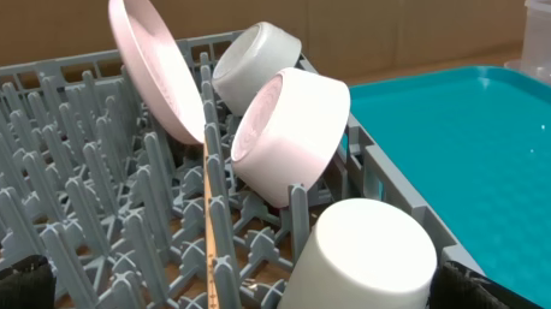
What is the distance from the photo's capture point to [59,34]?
20.94 inches

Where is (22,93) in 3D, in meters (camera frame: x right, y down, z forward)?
(-0.371, -0.090, 0.538)

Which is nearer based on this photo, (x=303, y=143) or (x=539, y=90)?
(x=303, y=143)

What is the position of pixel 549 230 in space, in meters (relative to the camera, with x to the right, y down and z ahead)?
(0.216, 0.060, 0.328)

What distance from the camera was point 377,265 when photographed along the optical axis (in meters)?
0.17

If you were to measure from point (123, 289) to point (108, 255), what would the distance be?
14.2 centimetres

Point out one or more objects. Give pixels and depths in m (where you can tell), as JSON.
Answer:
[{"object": "cup", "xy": [356, 271], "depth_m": 0.171}, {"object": "plate", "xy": [152, 59]}]

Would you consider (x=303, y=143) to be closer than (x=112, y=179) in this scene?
Yes

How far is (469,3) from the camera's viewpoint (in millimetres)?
622

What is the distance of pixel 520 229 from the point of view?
33.0 cm

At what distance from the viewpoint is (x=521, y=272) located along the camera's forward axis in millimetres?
295

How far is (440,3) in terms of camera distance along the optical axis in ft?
2.01

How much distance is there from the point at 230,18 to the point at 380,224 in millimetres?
446

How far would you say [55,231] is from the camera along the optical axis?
0.774ft

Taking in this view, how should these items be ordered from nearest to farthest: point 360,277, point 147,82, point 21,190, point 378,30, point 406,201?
point 360,277, point 406,201, point 147,82, point 21,190, point 378,30

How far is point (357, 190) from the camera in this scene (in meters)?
0.31

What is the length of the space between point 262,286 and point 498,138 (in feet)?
1.07

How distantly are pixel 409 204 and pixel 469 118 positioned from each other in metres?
0.32
